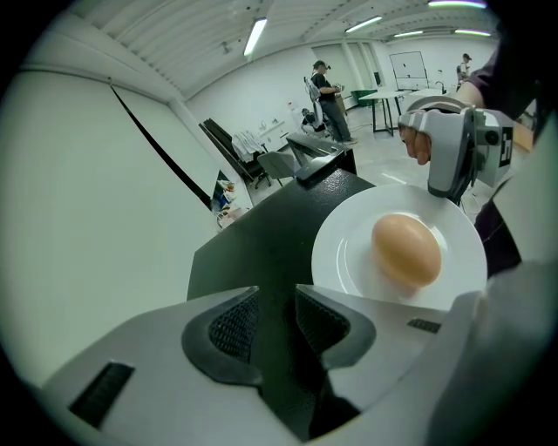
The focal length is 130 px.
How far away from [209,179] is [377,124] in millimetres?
3652

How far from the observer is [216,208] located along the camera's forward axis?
1.926m

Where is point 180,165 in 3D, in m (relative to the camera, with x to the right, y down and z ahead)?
(-1.007, -0.599, 1.128)

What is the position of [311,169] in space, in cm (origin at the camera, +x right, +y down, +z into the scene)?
(6.3, -9.8, 22.9)

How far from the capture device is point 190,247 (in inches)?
30.04

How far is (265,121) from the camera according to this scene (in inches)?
125.33

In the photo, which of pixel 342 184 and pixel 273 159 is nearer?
pixel 342 184

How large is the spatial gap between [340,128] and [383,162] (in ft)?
4.180

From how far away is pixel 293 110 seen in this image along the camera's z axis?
3.164 metres

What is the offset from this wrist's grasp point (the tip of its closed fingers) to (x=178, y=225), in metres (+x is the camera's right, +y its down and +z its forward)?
(-0.677, -0.034, 0.656)

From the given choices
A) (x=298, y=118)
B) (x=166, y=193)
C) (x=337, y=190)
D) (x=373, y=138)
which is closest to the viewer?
(x=337, y=190)

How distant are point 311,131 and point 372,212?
3788 mm

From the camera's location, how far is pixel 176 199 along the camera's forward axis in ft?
2.940

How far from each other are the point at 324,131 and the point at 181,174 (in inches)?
128.08

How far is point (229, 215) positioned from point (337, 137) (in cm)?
271.6

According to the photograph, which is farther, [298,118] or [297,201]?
[298,118]

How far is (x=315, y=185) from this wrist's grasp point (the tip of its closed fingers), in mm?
164

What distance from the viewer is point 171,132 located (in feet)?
4.141

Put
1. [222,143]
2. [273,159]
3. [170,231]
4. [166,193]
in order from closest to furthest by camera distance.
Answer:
1. [170,231]
2. [166,193]
3. [273,159]
4. [222,143]

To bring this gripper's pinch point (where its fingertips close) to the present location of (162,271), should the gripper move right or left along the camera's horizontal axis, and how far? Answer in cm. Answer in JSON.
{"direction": "left", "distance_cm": 53.8}

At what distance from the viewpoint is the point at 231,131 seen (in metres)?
3.092

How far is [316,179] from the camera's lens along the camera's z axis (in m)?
0.218

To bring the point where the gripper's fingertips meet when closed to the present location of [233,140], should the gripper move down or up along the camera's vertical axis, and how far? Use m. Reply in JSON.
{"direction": "up", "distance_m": 1.763}

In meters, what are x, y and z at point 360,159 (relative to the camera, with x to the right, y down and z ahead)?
(1.330, -1.008, 1.797)

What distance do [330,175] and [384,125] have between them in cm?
356.3

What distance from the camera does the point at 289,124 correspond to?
3.380 m

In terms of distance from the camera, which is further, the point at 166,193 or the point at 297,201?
the point at 166,193
